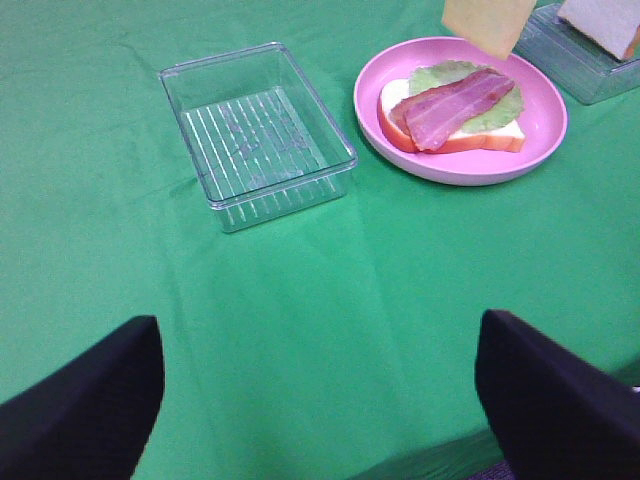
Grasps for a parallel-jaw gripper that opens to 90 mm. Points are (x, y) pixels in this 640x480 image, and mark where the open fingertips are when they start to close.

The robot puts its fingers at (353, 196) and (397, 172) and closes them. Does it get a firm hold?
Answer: No

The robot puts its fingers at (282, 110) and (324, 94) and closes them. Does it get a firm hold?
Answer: Yes

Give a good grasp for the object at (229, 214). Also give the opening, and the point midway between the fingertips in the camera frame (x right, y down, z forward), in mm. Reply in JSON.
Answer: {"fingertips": [[289, 118], [332, 109]], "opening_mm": 45, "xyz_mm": [-7, -105, 496]}

